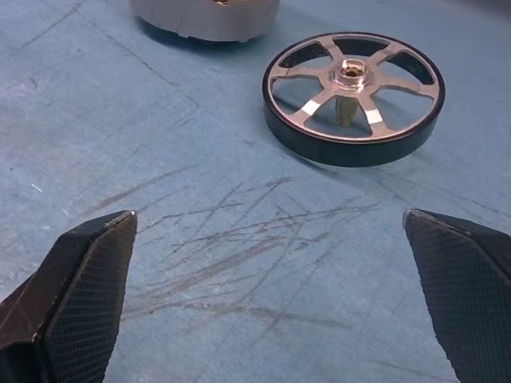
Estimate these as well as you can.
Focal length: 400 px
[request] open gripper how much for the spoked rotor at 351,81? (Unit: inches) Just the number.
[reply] 3.3
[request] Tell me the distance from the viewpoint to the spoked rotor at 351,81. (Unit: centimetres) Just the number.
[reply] 18.5
